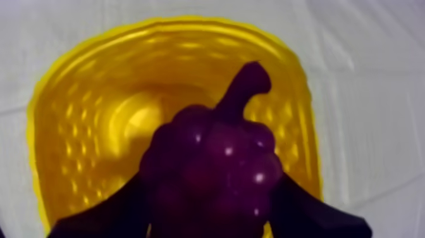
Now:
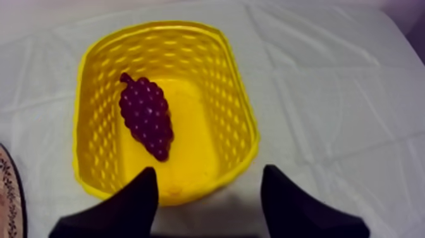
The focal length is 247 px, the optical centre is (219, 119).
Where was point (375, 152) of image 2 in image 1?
[409, 189]
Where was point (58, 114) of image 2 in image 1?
[23, 127]
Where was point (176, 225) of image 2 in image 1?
out of view
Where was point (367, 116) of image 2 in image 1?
[414, 144]
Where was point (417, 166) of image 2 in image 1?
out of view
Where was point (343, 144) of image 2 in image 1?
[385, 181]
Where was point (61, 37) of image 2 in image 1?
out of view
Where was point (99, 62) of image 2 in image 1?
[66, 88]
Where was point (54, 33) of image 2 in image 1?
out of view
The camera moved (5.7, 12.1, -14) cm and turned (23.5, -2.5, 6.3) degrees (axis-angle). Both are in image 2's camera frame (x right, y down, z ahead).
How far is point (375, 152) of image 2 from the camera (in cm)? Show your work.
Same point in image 1: (409, 189)
Lens distortion: too large to triangulate
Estimated depth ≈ 35.4 cm
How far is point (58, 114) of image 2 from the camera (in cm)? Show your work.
Same point in image 1: (23, 127)
Lens distortion: too large to triangulate
Estimated depth ≈ 32.9 cm
